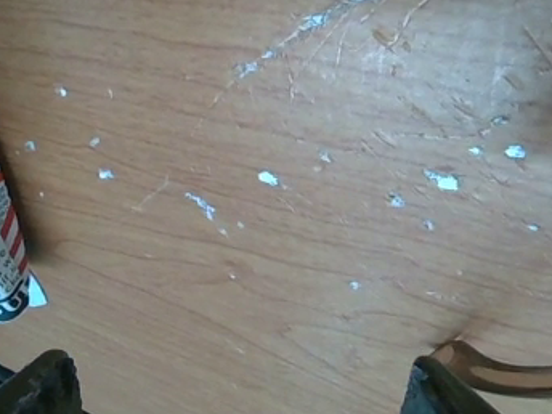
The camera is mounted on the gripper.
Give me the depth of the point at (324, 244). Relative to the camera, the point at (324, 244) sits at a depth of 15.0 centimeters.
Give me the depth of the point at (434, 286). Relative to the camera, the point at (434, 286) sits at a depth of 14.1 centimeters.
Give me the depth of the point at (21, 320). Relative to the camera, the point at (21, 320) sits at a depth of 28.4 centimeters.
Give me the depth of the point at (467, 180). Relative to the camera, the point at (467, 180) sits at a depth of 11.9 centimeters.
